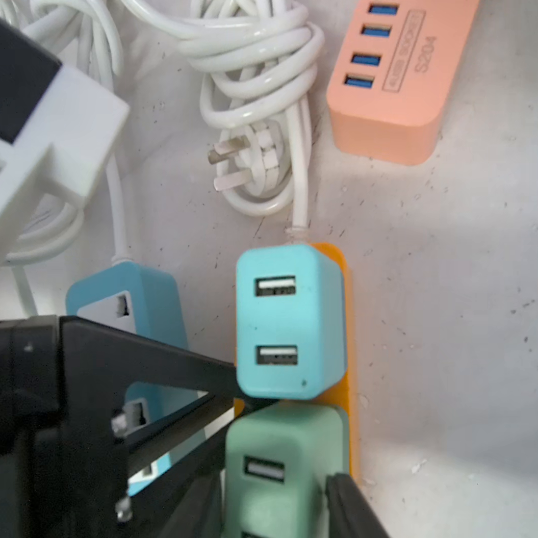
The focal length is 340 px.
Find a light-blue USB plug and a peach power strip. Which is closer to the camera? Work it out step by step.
Light-blue USB plug: pixel (291, 330), depth: about 9.7 cm
Peach power strip: pixel (403, 45), depth: about 14.3 cm
Comparison: 9.7 < 14.3
Closer: light-blue USB plug
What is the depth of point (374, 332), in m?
0.160
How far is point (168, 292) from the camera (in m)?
0.185
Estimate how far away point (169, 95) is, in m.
0.217
